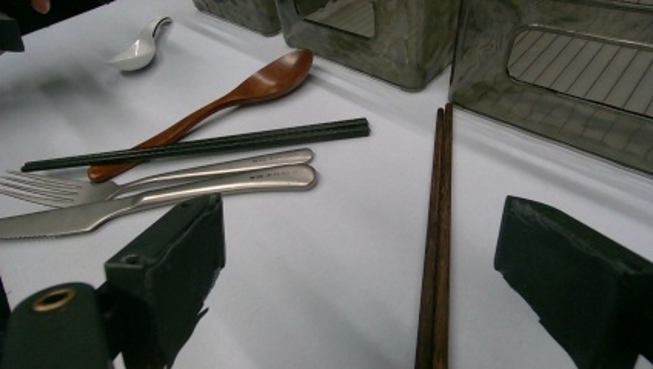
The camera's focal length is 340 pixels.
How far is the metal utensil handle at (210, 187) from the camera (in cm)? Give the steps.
Actual size ~ 11.4 cm
Endpoints: (134, 197), (316, 175)
Apparent size = sqrt((316 - 134)**2 + (197 - 175)**2) = 183 px
Depth = focal length * actual size / apparent size = 340 * 11.4 / 183 = 21.2 cm
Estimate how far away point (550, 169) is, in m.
0.178
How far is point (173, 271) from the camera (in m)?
0.065
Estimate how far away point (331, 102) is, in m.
0.245
